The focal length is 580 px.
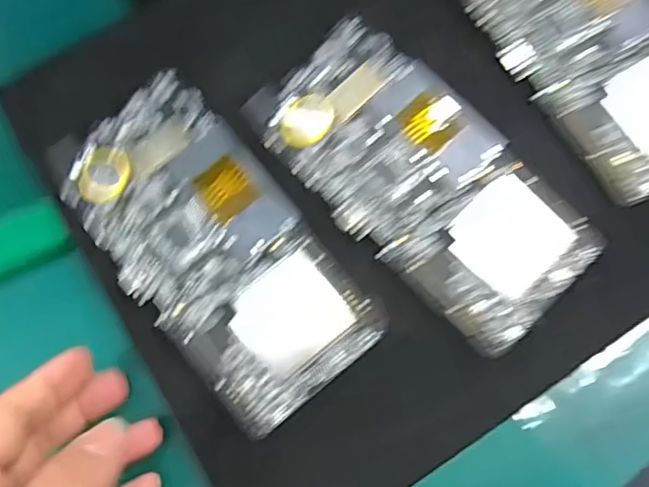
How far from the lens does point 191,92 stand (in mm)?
258

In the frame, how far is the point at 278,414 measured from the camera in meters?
0.240

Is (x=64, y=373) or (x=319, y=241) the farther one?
(x=319, y=241)

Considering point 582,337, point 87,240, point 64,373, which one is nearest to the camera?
point 64,373

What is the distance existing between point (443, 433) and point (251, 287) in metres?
0.101

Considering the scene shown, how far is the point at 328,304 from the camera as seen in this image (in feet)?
0.803

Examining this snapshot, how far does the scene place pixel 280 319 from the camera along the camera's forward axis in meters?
0.243

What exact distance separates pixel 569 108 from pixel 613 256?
7.1 cm

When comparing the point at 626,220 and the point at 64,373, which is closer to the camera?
the point at 64,373

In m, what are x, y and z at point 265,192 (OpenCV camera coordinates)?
(-0.026, -0.023, 0.253)

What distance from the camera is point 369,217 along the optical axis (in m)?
0.257

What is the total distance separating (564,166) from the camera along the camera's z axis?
278mm

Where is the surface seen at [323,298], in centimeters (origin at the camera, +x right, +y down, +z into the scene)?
(-0.1, 2.3, 24.5)

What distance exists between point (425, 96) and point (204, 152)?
10.3 centimetres

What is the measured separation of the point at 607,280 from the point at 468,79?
113mm

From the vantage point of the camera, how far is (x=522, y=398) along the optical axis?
10.27 inches

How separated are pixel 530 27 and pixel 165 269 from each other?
0.205 m

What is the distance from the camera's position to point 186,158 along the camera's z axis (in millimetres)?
253

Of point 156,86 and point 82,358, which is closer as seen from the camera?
point 82,358

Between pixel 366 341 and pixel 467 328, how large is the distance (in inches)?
1.75

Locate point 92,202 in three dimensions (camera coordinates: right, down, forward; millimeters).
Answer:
(-103, -18, 248)

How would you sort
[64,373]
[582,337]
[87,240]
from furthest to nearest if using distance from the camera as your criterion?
[582,337] → [87,240] → [64,373]

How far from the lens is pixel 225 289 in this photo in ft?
0.810
